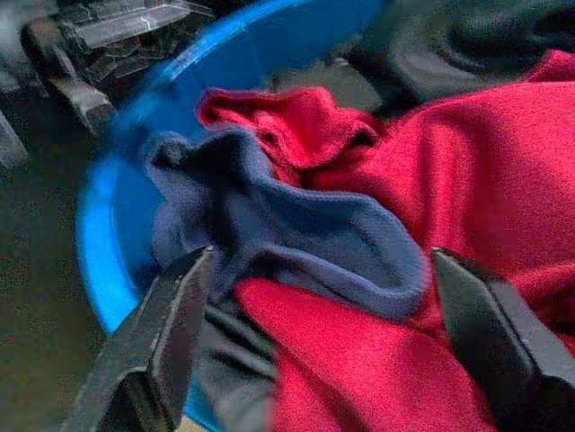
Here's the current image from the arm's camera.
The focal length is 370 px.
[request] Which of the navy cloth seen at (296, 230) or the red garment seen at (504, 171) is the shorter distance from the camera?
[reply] The red garment.
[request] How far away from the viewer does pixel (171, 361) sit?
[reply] 2.9 inches.
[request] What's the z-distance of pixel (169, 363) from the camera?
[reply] 2.8 inches.
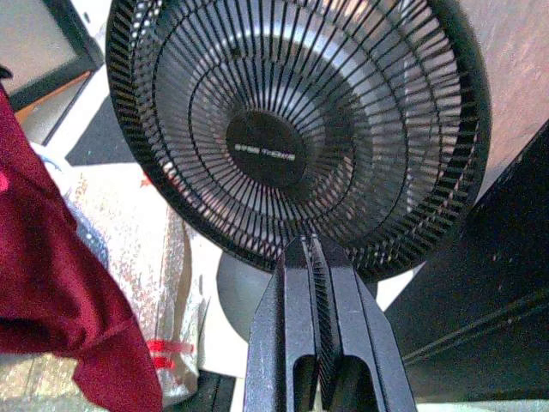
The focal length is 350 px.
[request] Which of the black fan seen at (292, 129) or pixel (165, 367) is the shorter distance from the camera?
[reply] The black fan seen at (292, 129).
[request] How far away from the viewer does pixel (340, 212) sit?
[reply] 13.0 inches.
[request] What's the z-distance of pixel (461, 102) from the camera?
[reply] 8.4 inches.
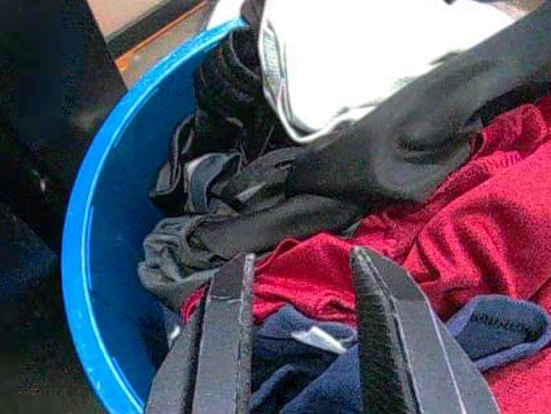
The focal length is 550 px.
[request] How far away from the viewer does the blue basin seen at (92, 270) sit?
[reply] 11.4 inches.
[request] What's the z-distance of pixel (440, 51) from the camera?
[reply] 11.4 inches.
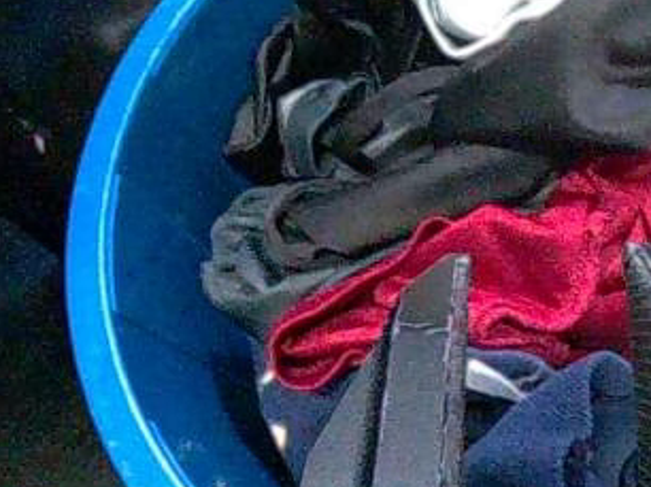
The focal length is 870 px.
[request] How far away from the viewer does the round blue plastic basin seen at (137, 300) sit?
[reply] 12.2 inches.
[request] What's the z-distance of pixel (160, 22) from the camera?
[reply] 13.1 inches.
